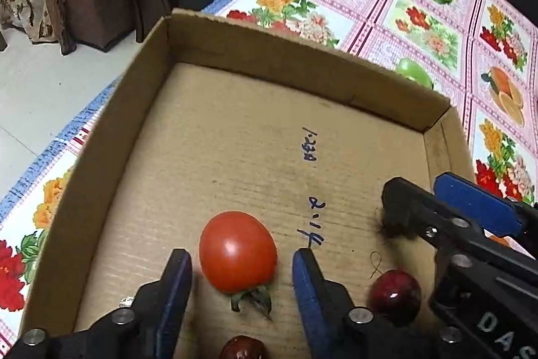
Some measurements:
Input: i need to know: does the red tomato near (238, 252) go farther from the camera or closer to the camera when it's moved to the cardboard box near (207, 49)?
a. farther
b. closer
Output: a
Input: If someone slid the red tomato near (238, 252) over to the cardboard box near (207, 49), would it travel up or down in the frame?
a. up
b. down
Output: a
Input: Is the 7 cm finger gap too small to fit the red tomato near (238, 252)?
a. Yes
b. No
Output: b
